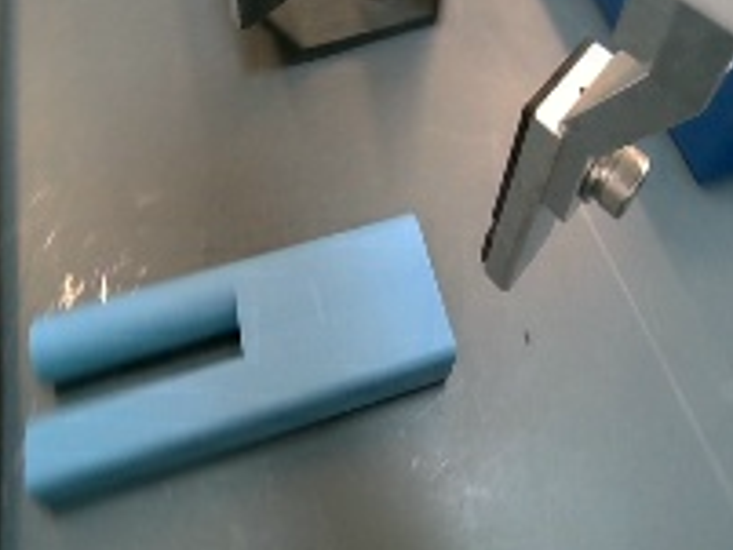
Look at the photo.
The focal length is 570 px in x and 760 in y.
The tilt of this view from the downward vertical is 30 deg.
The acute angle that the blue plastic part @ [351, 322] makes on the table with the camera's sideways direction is 16 deg.
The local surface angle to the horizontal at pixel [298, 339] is 1 deg.
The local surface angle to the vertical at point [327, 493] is 90 deg.
